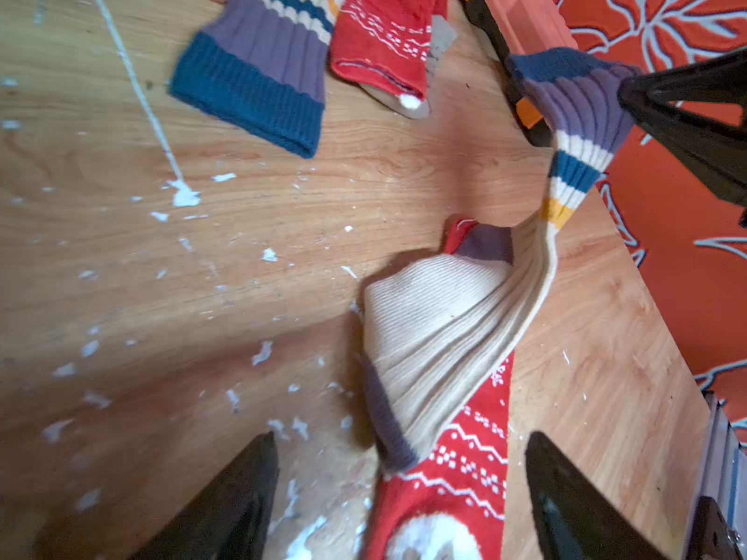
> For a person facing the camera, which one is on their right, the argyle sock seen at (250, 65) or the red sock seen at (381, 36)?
the argyle sock
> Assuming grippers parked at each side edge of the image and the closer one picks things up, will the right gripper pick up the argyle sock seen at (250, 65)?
no
